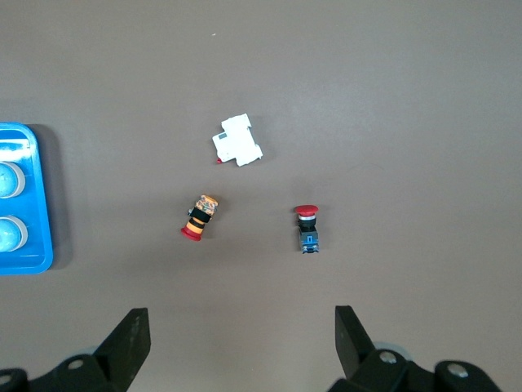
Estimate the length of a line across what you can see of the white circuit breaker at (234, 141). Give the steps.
Actual size ≈ 7.7 cm
Edge pixels: (226, 120), (243, 165)
Apparent size = √((243 − 226)² + (165 − 120)²) = 48 px
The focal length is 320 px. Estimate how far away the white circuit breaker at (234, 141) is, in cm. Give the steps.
Distance = focal length × actual size / apparent size = 320 × 7.7 / 48 = 51.3 cm
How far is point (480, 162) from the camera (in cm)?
54.2
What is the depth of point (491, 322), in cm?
58.6
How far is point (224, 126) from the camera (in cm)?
50.8
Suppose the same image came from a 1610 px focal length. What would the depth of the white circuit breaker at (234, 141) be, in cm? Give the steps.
Distance = focal length × actual size / apparent size = 1610 × 7.7 / 48 = 258.3 cm
